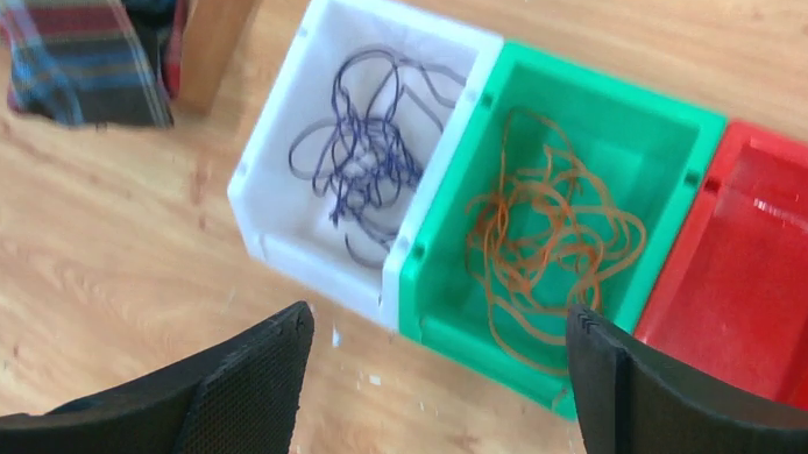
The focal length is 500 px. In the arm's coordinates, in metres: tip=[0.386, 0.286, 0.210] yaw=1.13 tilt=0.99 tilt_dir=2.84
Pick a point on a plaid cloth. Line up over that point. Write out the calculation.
Plaid cloth: at (82, 25)
Spot straight below the gripper: (509, 308)
Offset right in the image: about -0.247 m
Offset up in the image: about 0.170 m
Image right, in the arm's axes = (cos(yaw), sin(yaw)) = (cos(1.13), sin(1.13)) = (0.427, 0.904)
Image up, in the arm's axes = (-sin(yaw), cos(yaw)) = (-0.904, 0.427)
Move = offset right * image right + offset up * image up = -0.247 * (0.427, 0.904) + 0.170 * (-0.904, 0.427) = (-0.259, -0.151) m
New position = tip + move = (0.386, 0.286) + (-0.259, -0.151) = (0.127, 0.135) m
Distance to move = sqrt((-0.259)^2 + (-0.151)^2) = 0.300 m
Lined up before moving (within 0.02 m)? 0.300 >= 0.02, so no
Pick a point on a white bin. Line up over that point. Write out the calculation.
White bin: at (353, 19)
Spot straight below the gripper: (509, 308)
Offset right in the image: about -0.088 m
Offset up in the image: about 0.177 m
Image right, in the arm's axes = (cos(yaw), sin(yaw)) = (cos(1.13), sin(1.13)) = (0.427, 0.904)
Image up, in the arm's axes = (-sin(yaw), cos(yaw)) = (-0.904, 0.427)
Move = offset right * image right + offset up * image up = -0.088 * (0.427, 0.904) + 0.177 * (-0.904, 0.427) = (-0.198, -0.004) m
New position = tip + move = (0.386, 0.286) + (-0.198, -0.004) = (0.188, 0.282) m
Distance to move = sqrt((-0.198)^2 + (-0.004)^2) = 0.198 m
Lined up before moving (within 0.02 m)? 0.198 >= 0.02, so no
